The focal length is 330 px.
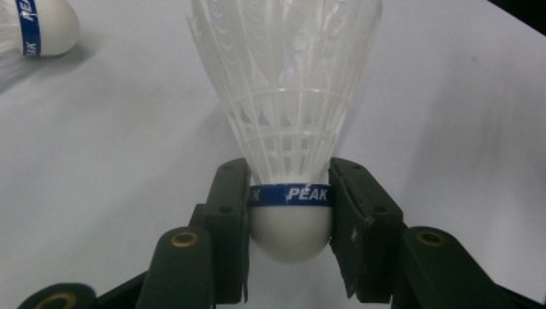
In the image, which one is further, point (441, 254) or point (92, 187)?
point (92, 187)

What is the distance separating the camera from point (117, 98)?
0.141m

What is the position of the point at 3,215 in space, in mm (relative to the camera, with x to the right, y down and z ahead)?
(-92, 21, 107)

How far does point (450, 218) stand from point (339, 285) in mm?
70

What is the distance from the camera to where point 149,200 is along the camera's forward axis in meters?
0.124

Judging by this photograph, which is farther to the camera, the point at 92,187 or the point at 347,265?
the point at 92,187

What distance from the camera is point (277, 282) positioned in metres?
0.123

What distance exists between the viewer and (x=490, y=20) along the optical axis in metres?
0.260

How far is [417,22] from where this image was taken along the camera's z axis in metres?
0.235

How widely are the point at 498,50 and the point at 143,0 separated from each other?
239 millimetres

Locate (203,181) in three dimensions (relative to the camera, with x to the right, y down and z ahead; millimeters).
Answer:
(-29, 11, 134)

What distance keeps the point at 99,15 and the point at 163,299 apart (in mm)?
158

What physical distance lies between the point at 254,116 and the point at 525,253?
0.531 feet

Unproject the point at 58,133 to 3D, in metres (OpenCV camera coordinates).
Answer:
(-0.085, -0.008, 0.126)

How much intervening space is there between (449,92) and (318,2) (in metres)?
0.163

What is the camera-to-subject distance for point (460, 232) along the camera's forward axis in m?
0.158

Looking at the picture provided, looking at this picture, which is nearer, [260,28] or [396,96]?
[260,28]

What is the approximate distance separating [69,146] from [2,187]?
2.6cm

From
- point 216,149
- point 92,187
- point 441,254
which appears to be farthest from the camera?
point 216,149

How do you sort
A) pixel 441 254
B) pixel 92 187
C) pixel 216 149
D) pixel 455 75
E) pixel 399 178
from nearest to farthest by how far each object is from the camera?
pixel 441 254 < pixel 92 187 < pixel 216 149 < pixel 399 178 < pixel 455 75

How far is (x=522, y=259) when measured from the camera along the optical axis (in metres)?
0.161

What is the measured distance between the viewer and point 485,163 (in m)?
0.186

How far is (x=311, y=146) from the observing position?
3.32 inches
